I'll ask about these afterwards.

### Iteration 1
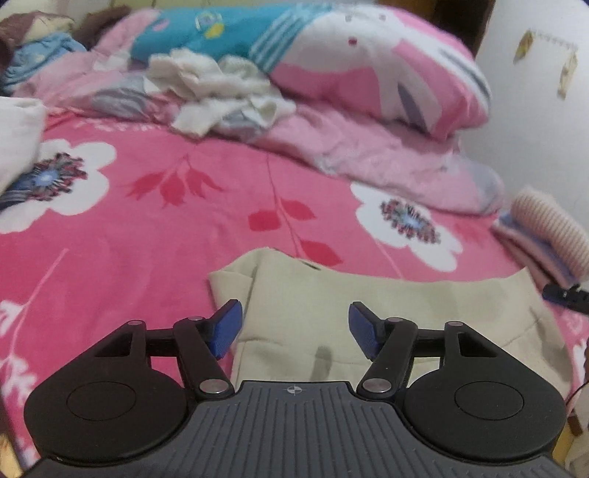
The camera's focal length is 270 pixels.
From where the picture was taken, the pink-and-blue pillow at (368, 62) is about 0.526m away.

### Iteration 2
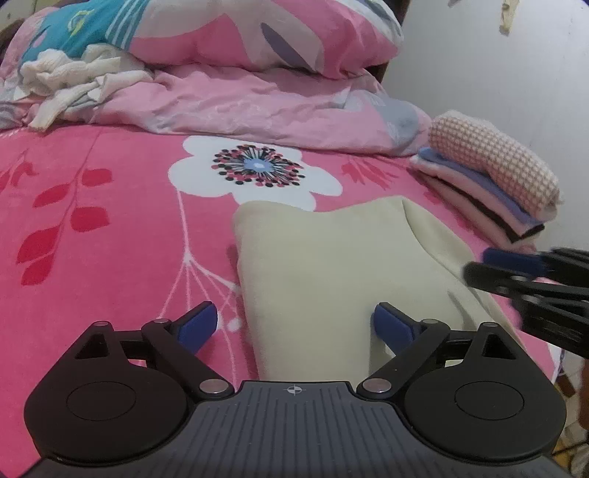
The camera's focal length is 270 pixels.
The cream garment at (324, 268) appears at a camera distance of 0.161m.

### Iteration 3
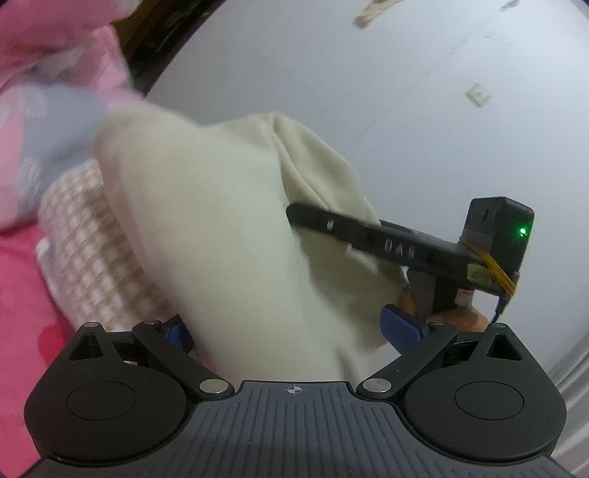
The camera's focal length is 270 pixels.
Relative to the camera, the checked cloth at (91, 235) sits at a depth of 0.137m.
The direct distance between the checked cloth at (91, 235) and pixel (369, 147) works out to 1.057m.
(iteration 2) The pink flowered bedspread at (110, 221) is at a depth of 0.226m.
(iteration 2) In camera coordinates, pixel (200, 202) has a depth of 0.285m.
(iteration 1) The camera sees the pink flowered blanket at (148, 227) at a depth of 0.266m.
